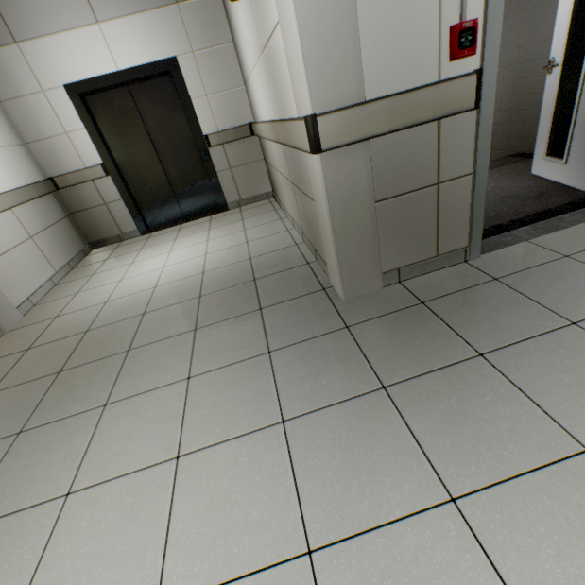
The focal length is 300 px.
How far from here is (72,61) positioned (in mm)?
3840

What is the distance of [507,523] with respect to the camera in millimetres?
927

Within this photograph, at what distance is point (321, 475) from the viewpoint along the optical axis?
3.84 ft

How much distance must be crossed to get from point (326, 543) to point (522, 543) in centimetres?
57

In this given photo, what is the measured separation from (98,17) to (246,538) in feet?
17.9

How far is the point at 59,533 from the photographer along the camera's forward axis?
1223 millimetres

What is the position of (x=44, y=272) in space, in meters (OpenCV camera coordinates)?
(-3.06, -0.25, 3.76)

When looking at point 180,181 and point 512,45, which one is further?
point 180,181

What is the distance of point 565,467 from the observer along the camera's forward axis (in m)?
1.01

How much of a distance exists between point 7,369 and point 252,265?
2127 millimetres

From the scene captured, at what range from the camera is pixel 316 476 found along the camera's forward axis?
1.17 m

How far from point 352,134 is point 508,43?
12.8ft

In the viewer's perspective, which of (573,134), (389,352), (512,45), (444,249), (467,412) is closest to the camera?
(467,412)

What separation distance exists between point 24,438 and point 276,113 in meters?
2.83

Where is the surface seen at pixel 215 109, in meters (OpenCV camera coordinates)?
(-1.11, -2.66, 4.37)

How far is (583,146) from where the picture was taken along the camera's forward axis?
256 cm

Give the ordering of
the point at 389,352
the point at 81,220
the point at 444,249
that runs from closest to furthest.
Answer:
the point at 389,352
the point at 444,249
the point at 81,220

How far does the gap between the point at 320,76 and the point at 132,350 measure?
2.10 metres

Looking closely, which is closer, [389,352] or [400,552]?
[400,552]

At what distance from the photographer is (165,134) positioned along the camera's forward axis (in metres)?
4.50

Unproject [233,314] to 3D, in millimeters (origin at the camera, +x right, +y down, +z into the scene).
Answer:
(-443, 164, 2295)

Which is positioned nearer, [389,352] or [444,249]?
[389,352]

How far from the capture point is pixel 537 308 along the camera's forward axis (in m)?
1.63
